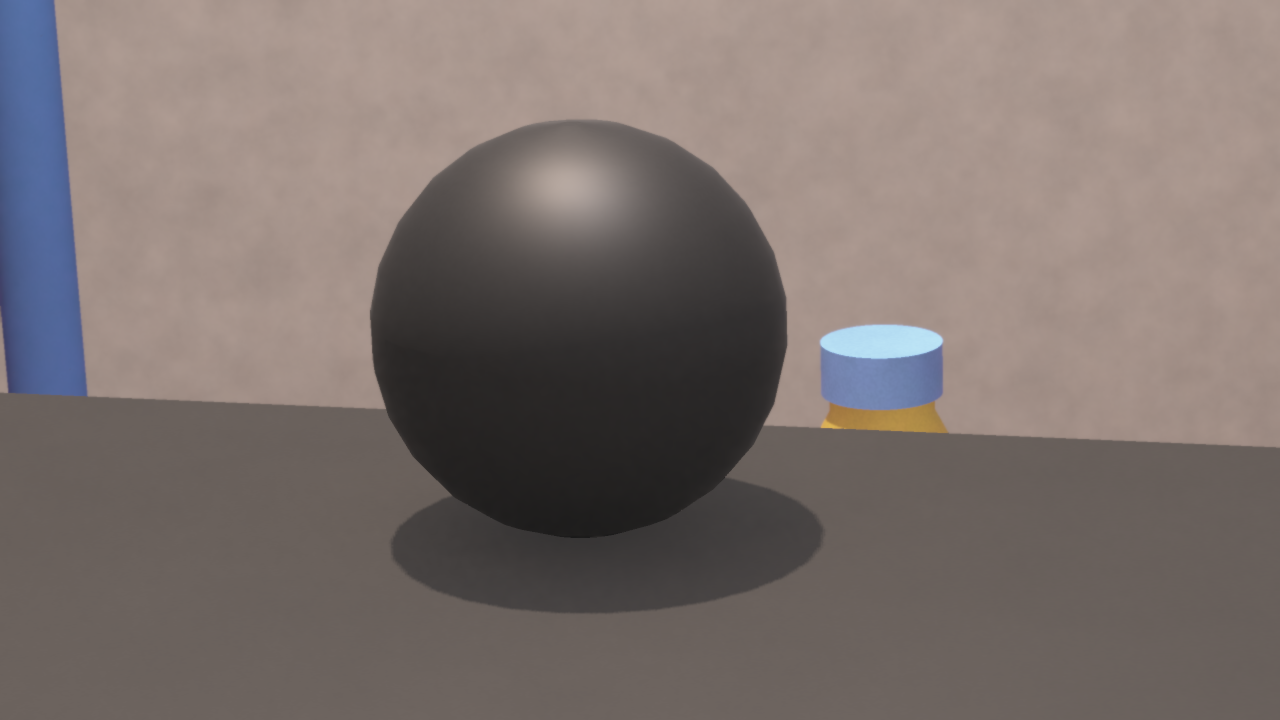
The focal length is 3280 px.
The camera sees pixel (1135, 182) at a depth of 3292 mm.
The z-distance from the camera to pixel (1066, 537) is 521 mm.
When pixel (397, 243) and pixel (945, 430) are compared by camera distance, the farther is pixel (945, 430).
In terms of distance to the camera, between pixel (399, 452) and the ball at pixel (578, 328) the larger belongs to pixel (399, 452).
